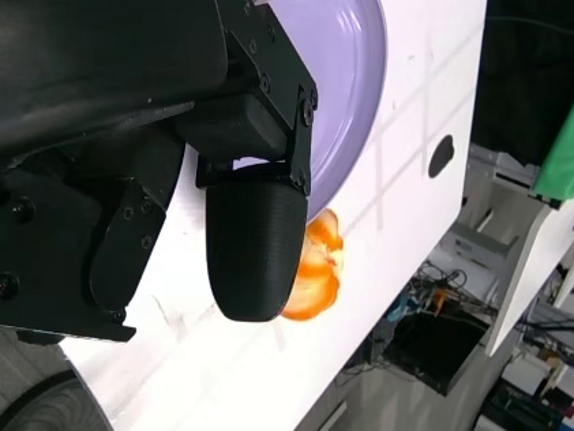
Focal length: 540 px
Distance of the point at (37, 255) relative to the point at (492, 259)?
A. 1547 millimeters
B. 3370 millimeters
A
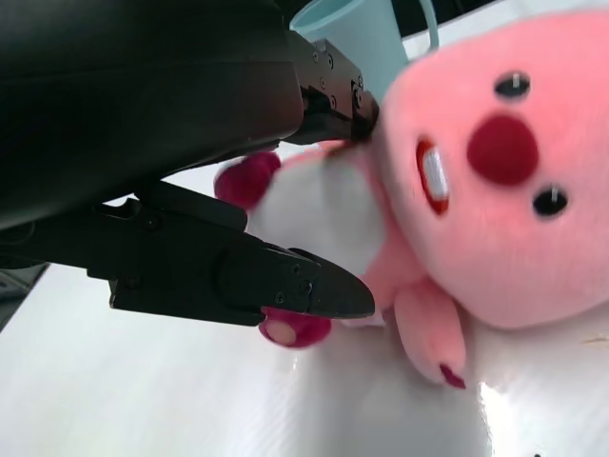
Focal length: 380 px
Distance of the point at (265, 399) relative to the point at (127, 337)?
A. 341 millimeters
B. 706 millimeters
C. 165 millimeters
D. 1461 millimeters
C
